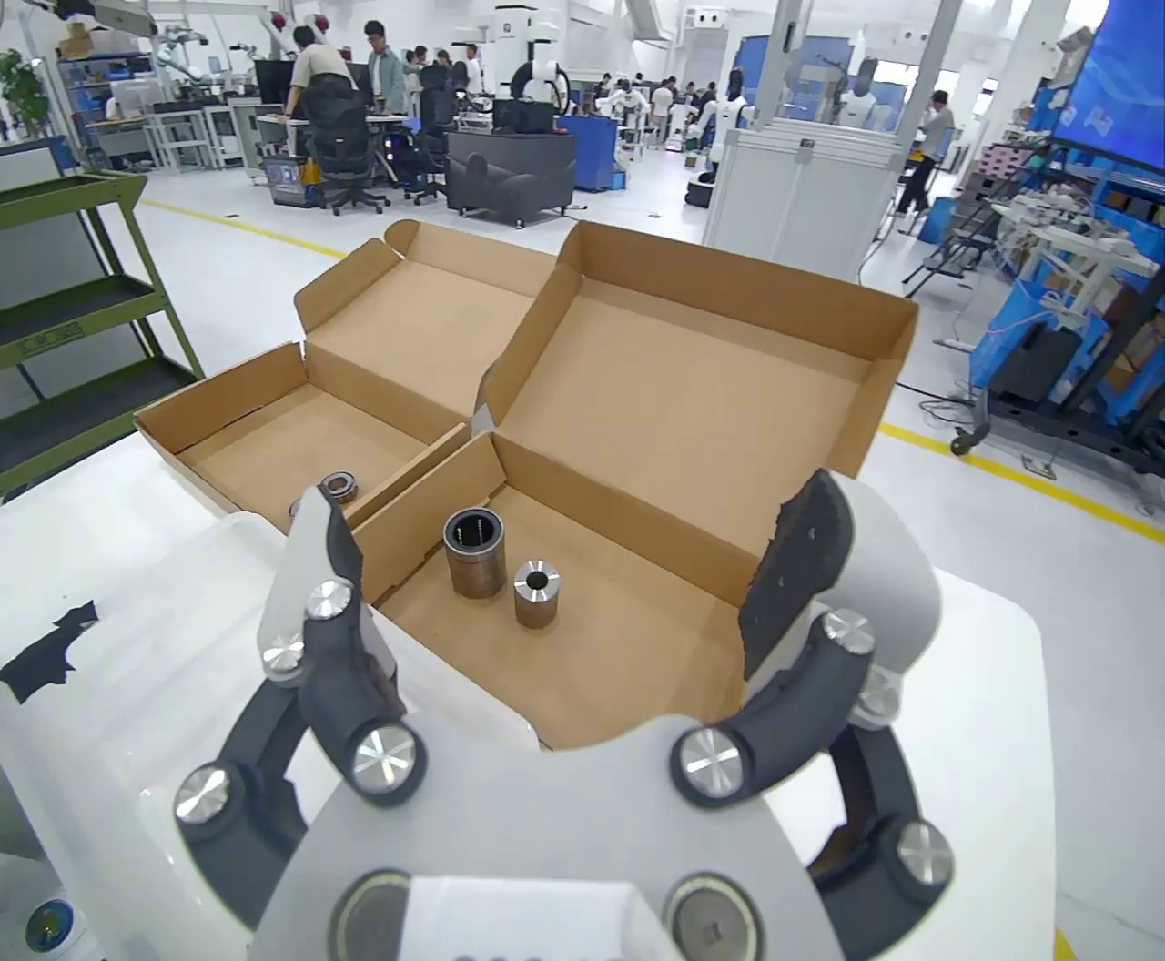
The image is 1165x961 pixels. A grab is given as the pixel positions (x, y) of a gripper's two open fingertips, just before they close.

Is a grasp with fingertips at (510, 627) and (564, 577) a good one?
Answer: Yes

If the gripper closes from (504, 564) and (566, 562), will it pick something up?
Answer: No

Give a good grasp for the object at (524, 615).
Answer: [[504, 601], [570, 596]]

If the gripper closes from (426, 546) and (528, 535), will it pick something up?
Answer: Yes

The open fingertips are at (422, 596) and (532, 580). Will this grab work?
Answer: No

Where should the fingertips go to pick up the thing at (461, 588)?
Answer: [[437, 561], [517, 543]]

